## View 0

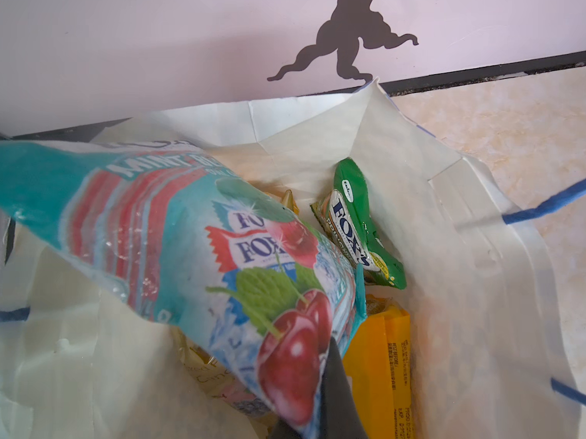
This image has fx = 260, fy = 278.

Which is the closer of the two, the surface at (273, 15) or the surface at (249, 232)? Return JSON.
{"result": "surface at (249, 232)"}
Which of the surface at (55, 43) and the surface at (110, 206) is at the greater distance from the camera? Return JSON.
{"result": "surface at (55, 43)"}
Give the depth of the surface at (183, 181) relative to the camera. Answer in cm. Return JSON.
{"result_cm": 9.3}
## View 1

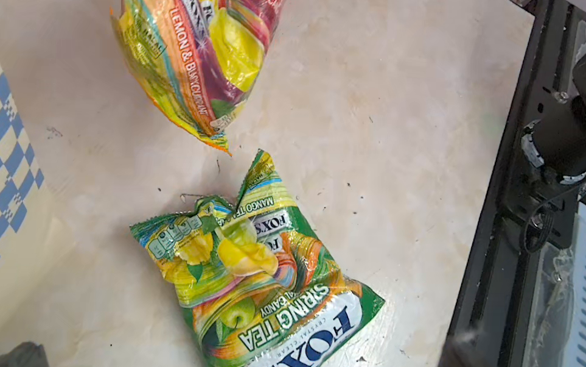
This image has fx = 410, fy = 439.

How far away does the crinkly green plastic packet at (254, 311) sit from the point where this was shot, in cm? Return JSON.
{"result_cm": 27.3}
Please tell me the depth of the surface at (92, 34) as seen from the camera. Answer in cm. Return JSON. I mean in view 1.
{"result_cm": 36.5}
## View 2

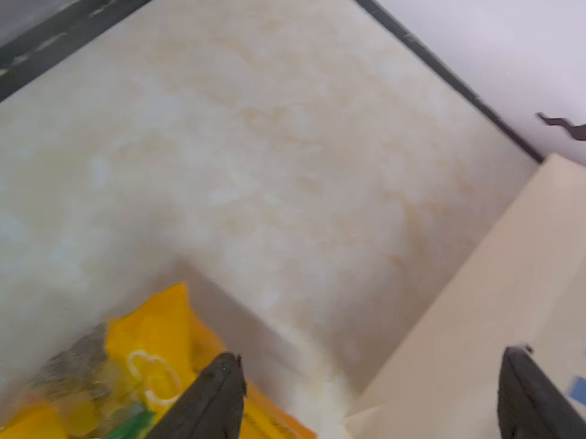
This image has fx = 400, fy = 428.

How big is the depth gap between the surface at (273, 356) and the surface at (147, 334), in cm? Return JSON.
{"result_cm": 8.5}
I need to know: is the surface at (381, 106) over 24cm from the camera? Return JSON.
{"result": true}
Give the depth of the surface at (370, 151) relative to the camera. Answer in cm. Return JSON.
{"result_cm": 39.7}
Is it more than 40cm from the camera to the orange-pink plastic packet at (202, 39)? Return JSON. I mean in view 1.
{"result": false}
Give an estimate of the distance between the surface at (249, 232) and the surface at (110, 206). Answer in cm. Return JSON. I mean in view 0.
{"result_cm": 4.0}
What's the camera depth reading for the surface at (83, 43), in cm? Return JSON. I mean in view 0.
{"result_cm": 33.7}
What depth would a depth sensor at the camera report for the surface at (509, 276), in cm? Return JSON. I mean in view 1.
{"result_cm": 41.3}
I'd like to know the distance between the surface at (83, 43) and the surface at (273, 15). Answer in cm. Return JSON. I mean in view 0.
{"result_cm": 23.9}
